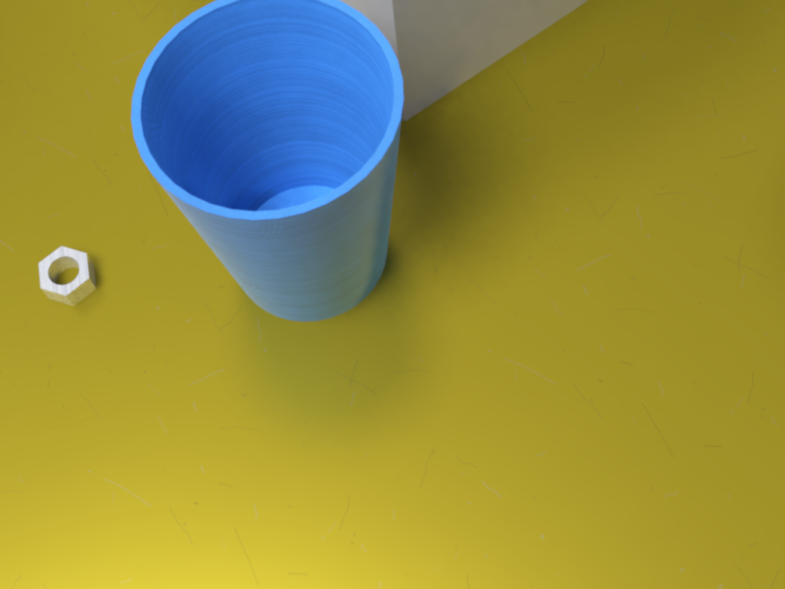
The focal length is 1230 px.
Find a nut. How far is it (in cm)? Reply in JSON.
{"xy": [60, 264], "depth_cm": 49.2}
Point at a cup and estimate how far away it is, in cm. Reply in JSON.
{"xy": [278, 145], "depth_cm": 47.6}
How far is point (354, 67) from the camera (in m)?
0.43
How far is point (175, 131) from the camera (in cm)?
42.4
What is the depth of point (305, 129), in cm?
47.0
